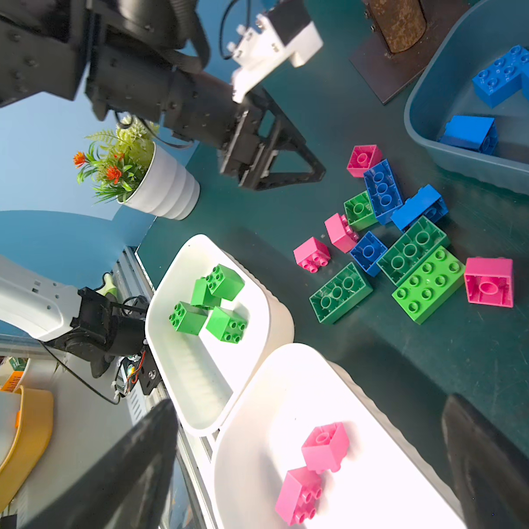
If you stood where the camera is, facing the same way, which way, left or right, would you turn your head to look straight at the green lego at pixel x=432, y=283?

right

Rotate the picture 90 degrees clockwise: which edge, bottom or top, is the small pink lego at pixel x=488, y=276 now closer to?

bottom

